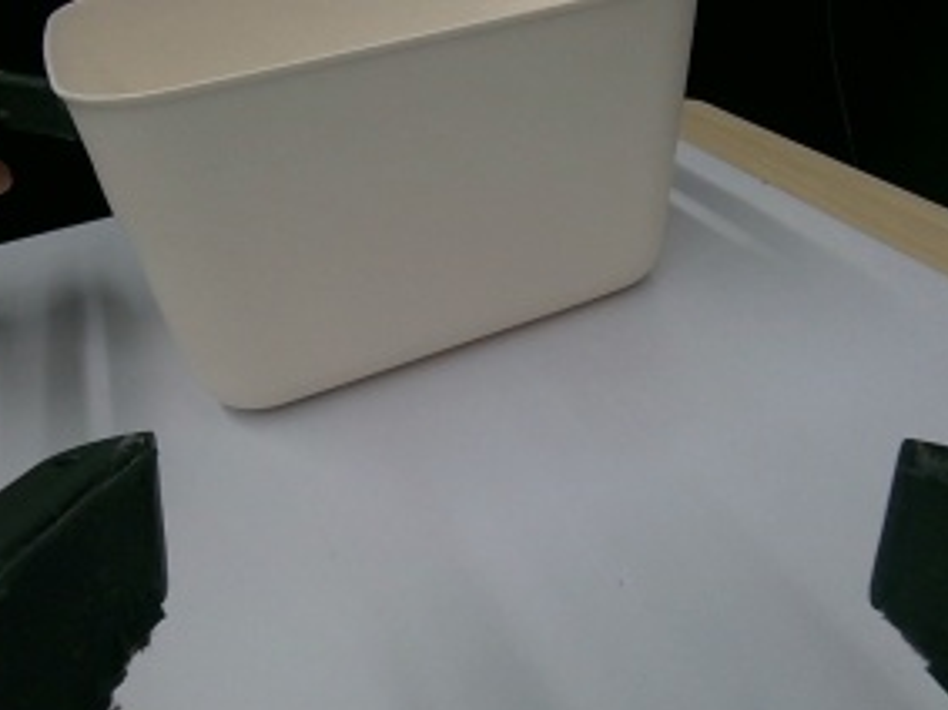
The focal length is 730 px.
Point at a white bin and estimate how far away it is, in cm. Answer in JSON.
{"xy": [383, 162], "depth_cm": 27.3}
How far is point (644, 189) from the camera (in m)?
0.336
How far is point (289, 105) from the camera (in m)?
0.245
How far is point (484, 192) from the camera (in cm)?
29.9
